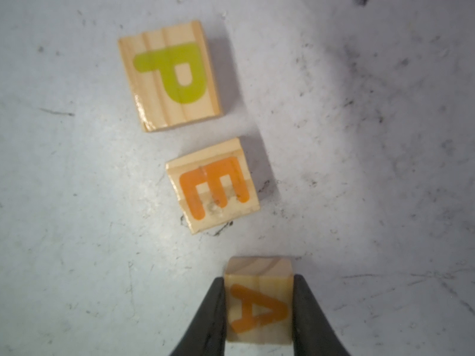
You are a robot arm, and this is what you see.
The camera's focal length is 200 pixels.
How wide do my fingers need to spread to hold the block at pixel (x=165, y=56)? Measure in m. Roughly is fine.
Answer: 0.03 meters.
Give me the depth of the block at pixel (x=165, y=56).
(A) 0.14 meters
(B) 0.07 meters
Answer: B
